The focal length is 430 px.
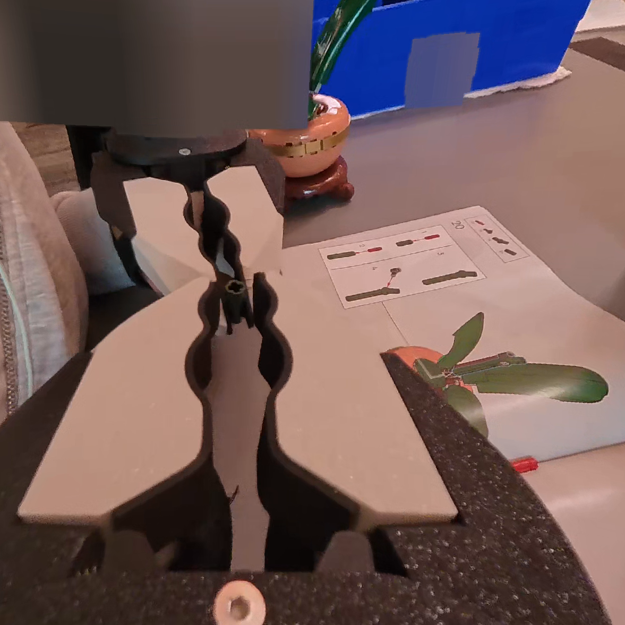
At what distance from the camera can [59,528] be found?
0.183 feet

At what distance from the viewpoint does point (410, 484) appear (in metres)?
0.071

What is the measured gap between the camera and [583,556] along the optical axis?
7.47 inches

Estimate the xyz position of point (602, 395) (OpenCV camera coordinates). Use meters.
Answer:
(0.134, 0.040, 0.231)

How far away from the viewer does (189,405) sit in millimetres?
78

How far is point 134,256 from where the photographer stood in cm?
17.5

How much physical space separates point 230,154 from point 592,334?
21.7 centimetres

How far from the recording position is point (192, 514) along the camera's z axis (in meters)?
0.070

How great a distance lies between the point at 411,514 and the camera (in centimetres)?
6.7

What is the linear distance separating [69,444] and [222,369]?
193 mm

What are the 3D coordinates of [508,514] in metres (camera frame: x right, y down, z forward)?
(0.028, 0.030, 0.069)

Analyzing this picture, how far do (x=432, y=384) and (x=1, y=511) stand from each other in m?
0.213

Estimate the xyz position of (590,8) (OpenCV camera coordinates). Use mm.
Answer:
(343, -389, 620)

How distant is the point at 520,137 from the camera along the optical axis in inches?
17.25

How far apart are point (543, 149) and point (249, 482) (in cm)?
38.7

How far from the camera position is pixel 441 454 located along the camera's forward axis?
77 mm
